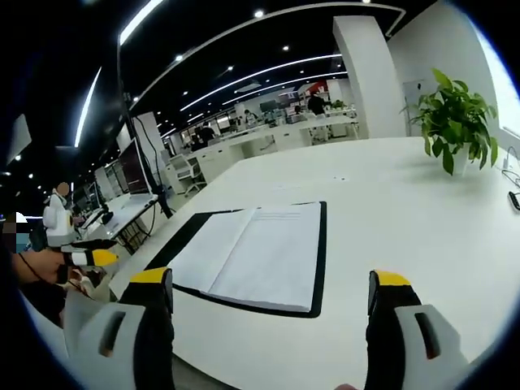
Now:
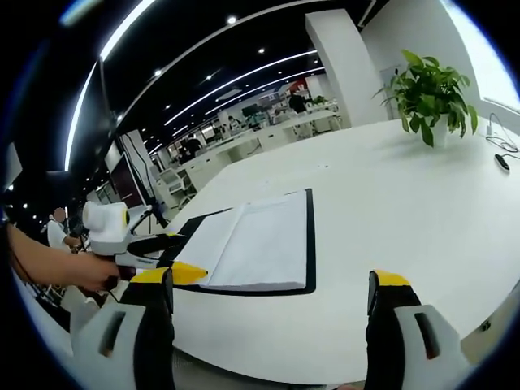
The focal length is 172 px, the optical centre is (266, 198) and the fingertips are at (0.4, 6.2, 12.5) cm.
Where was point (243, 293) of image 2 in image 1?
[245, 307]
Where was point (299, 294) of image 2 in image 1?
[303, 317]
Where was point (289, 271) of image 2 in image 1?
[295, 291]
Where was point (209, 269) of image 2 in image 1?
[211, 275]
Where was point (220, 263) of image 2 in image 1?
[223, 271]
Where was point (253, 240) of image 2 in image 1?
[260, 250]
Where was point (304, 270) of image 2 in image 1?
[310, 292]
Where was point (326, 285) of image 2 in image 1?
[331, 311]
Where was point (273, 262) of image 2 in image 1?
[280, 280]
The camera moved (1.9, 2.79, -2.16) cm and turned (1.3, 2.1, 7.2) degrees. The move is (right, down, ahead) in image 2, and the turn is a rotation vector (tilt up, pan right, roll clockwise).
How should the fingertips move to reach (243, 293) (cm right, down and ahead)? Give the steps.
In image 1: (245, 307)
Lens distortion: too large to triangulate
Estimated depth ~ 26.1 cm
Right of the camera ~ -4.0 cm
Down from the camera ~ 16.3 cm
From the fingertips = (right, down, depth) - fingertips = (-4.0, 16.3, 26.1) - (0.4, 6.2, 12.5) = (-4.4, 10.1, 13.6) cm
Between the fingers? no
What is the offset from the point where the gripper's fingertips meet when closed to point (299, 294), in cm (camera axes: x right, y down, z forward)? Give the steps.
In image 1: (303, 317)
Lens distortion: too large to triangulate
Estimated depth ~ 22.5 cm
Right of the camera ~ 4.9 cm
Down from the camera ~ 14.3 cm
From the fingertips = (right, down, depth) - fingertips = (4.9, 14.3, 22.5) - (0.4, 6.2, 12.5) = (4.5, 8.1, 10.0) cm
Between the fingers? no
